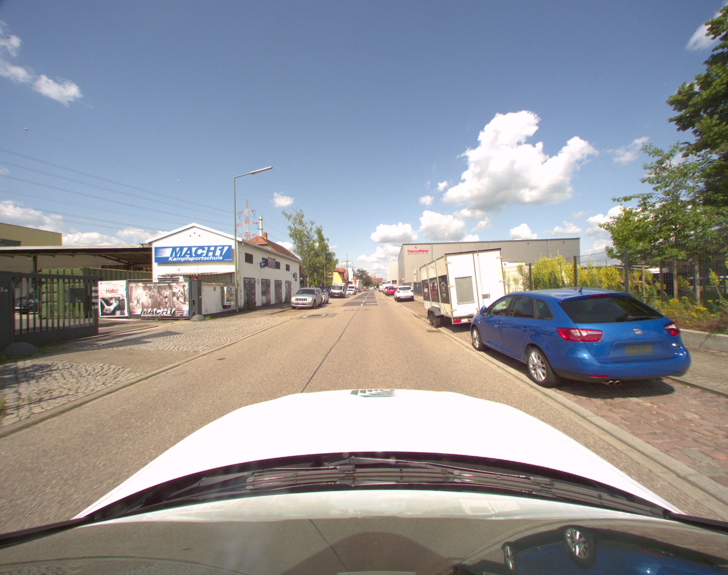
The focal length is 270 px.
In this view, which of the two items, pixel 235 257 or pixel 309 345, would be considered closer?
pixel 309 345

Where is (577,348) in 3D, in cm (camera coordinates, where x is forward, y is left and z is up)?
(358, -274, -81)

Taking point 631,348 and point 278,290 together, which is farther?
point 278,290

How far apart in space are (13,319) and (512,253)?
63.9 metres

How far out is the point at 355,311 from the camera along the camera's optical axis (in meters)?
17.9

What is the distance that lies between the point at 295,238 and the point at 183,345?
33767 millimetres

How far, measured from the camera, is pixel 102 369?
5.74 meters

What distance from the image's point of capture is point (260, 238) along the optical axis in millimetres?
40846

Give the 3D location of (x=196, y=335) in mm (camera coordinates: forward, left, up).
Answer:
(9861, 6237, -1759)

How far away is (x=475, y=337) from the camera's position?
6.79 metres

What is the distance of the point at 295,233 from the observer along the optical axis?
38294 mm

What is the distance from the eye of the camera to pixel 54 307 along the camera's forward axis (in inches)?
301

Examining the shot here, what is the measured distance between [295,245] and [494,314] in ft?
126

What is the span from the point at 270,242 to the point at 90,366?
141 feet

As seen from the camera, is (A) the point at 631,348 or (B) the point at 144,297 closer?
(A) the point at 631,348

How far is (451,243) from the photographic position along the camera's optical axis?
57974mm

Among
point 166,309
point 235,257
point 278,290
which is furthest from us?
point 278,290

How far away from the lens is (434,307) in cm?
1129

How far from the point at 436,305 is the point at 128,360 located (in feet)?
32.0

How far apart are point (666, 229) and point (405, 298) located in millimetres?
20570

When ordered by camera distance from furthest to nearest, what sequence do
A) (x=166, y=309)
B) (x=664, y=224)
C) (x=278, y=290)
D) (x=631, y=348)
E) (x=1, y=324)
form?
(x=278, y=290) > (x=166, y=309) > (x=664, y=224) > (x=1, y=324) > (x=631, y=348)

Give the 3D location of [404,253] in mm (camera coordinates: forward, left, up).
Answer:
(58768, -7604, 6875)

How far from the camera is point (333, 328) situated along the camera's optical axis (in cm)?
1068
